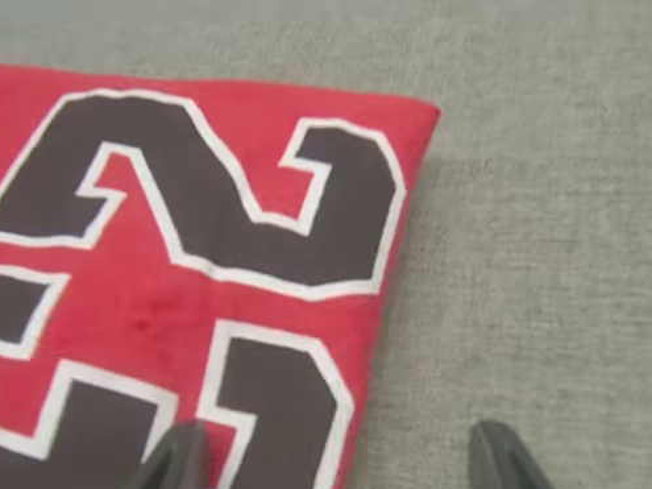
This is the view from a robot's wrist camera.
shallower of point (543, 161) and point (364, 175) ... Point (364, 175).
closer: point (611, 99) or point (268, 484) ... Point (268, 484).
distance between point (268, 484) and point (364, 175) ... 0.059 m.
point (281, 369) depth (from camera) ... 0.105 m.
closer to viewer point (651, 70) vs point (378, 427) ... Point (378, 427).
direct distance point (651, 70)–point (543, 161) ... 0.040 m.
point (281, 369) ↔ point (611, 99) distance ... 0.108 m.
